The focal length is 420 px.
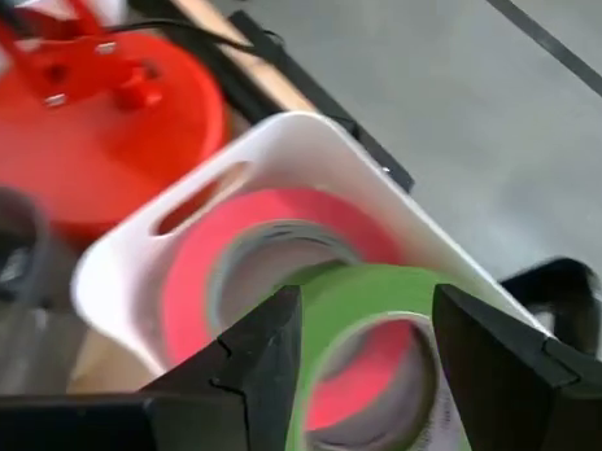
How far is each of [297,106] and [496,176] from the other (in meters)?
1.132

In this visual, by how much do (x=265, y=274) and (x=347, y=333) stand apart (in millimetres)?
80

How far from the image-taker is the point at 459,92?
135.6 cm

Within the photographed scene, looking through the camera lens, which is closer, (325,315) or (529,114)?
(325,315)

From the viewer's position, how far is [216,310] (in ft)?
0.699

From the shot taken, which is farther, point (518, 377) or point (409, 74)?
point (409, 74)

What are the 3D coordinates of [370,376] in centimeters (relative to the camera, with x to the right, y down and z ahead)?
(3.1, 6.7, 18.4)

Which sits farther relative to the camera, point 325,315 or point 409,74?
point 409,74

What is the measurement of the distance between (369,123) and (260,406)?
4.238 ft

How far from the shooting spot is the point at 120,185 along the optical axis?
25.1cm

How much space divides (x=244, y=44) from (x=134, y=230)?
168 millimetres

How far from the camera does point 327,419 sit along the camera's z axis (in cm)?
17.4

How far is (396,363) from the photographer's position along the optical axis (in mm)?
191

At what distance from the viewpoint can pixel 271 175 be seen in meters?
0.238

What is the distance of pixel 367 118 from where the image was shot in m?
1.299

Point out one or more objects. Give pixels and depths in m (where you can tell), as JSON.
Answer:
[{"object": "green tape ring", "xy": [393, 296]}, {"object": "pink tape ring", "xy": [199, 266]}, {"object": "white bin", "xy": [287, 135], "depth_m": 0.221}]

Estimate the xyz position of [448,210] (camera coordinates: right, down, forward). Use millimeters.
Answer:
(434, -44, 1204)

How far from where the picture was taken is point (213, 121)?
0.875 ft
